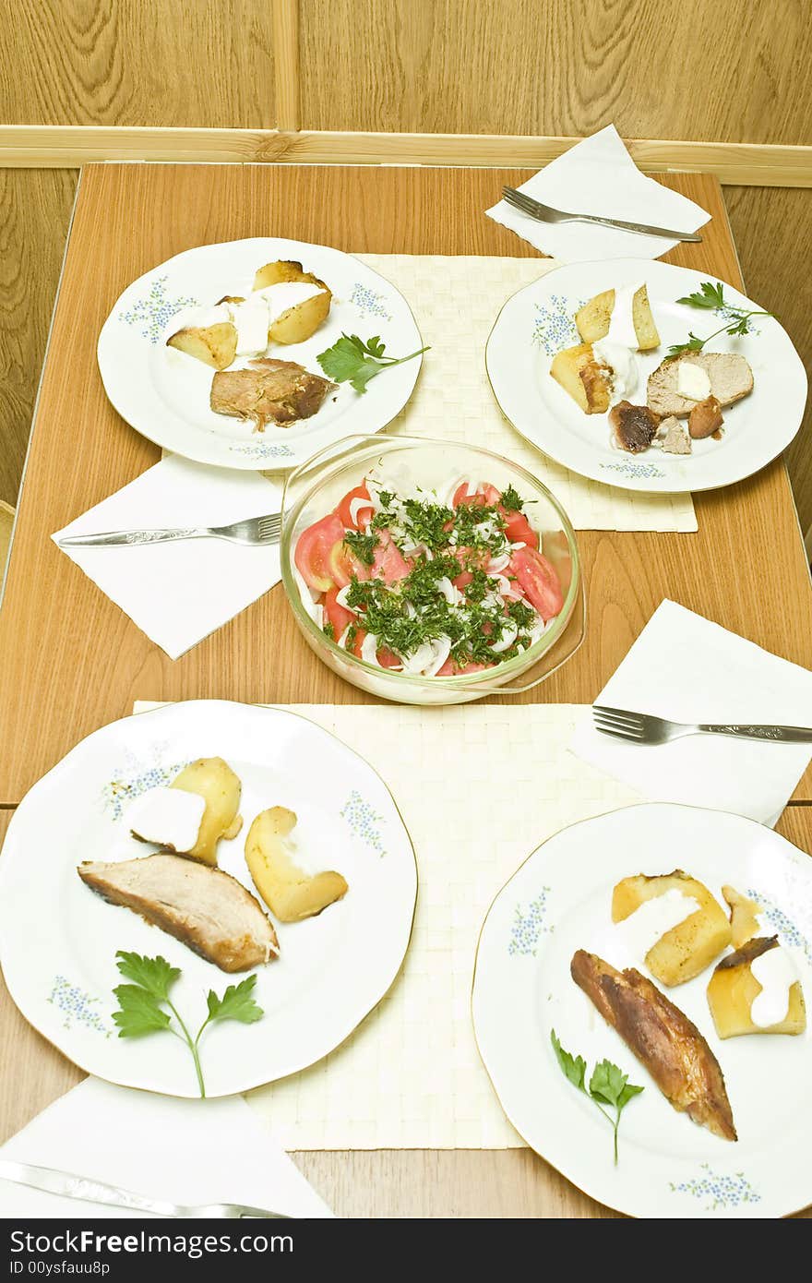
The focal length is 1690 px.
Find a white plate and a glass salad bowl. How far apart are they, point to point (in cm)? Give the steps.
White plate: at (186, 380), depth ≈ 124.4 cm
Glass salad bowl: at (424, 479), depth ≈ 117.0 cm
Offset across the image ≈ 19.3 cm
Depth offset = 124.4 - 117.0 = 7.4 cm
Straight-line distance = sqrt(offset across the image^2 + depth offset^2) = sqrt(19.3^2 + 7.4^2) = 20.7 cm
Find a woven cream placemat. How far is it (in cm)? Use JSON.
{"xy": [462, 869], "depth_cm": 104.4}
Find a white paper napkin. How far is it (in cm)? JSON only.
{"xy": [184, 566], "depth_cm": 116.6}
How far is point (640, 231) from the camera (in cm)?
143.7
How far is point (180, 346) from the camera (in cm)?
125.2
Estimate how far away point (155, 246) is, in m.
1.377
